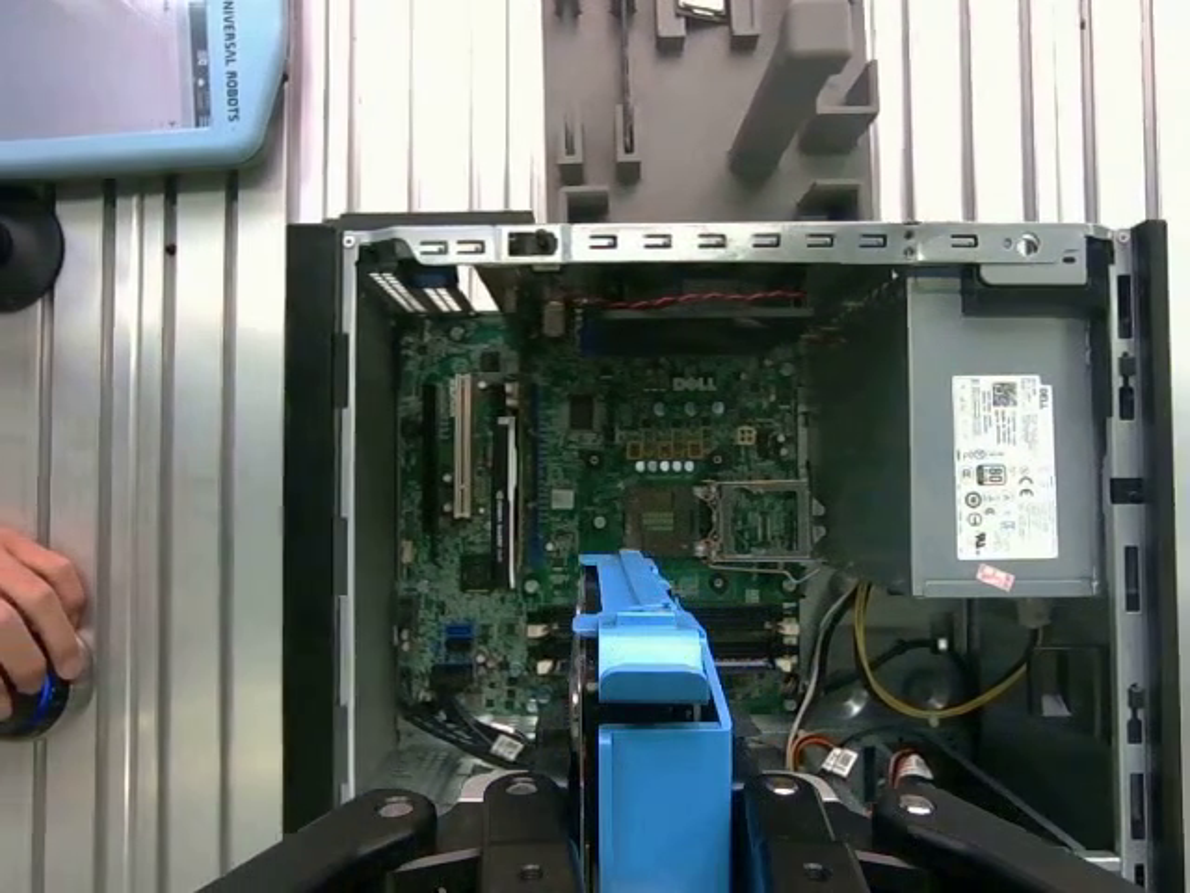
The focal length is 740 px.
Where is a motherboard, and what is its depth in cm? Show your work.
Location: (555, 447)
Endpoints: (400, 511), (811, 511)
Size in the image = 811 − 400 = 411 px
Actual size ≈ 24.5 cm
Distance = focal length × actual size ÷ size in the image = 740 × 24.5 ÷ 411 = 44.1 cm
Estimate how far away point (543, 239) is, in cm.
29.2
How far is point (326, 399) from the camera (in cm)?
29.5
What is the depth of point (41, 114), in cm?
45.0
